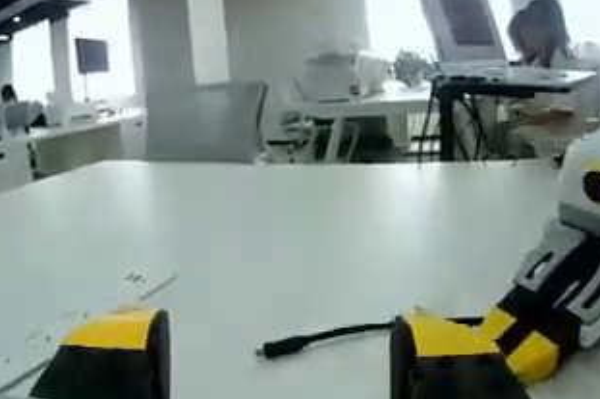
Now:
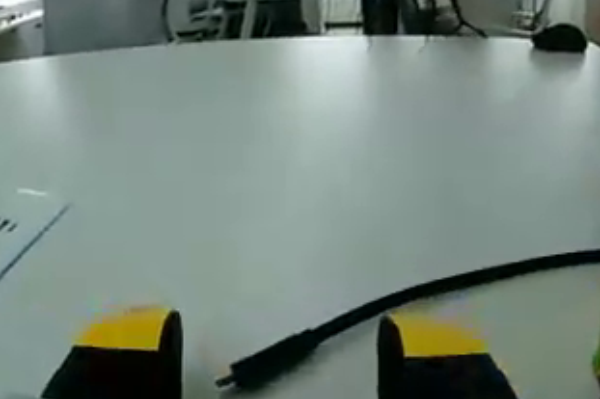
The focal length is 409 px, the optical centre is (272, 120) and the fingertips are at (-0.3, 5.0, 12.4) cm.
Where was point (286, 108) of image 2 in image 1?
[354, 223]
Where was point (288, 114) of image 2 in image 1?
[355, 227]
